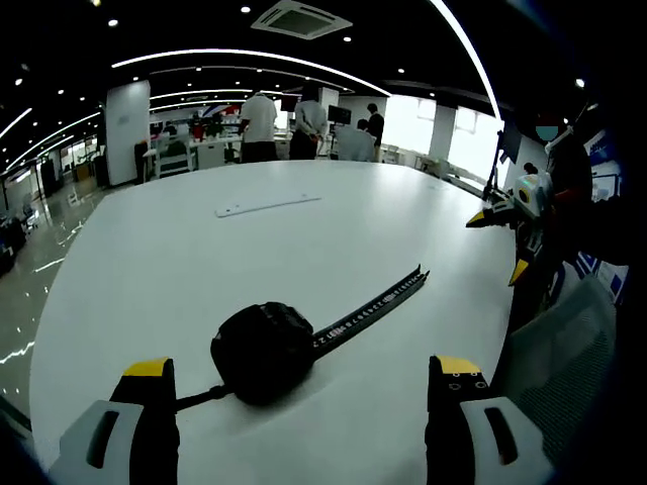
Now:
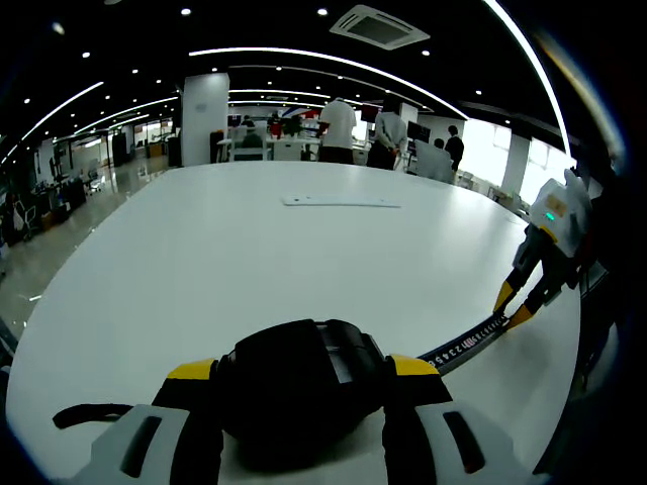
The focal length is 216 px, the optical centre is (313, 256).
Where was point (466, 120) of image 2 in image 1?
[389, 97]
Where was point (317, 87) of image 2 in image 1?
[237, 82]
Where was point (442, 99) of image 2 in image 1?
[364, 80]
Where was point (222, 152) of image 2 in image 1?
[148, 163]
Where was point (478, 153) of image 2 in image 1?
[402, 126]
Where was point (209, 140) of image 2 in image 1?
[134, 154]
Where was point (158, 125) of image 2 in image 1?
[82, 145]
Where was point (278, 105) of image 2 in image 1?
[198, 105]
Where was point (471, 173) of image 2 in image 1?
[396, 145]
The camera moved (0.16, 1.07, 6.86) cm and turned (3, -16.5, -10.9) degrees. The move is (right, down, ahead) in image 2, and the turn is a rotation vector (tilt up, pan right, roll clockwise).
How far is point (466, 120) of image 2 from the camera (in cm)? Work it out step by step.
Match in image 1: (389, 97)
Lens distortion: too large to triangulate
Depth ~ 410.7 cm
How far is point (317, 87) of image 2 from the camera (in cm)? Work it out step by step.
Match in image 1: (237, 82)
Lens distortion: too large to triangulate
Depth ~ 502.7 cm
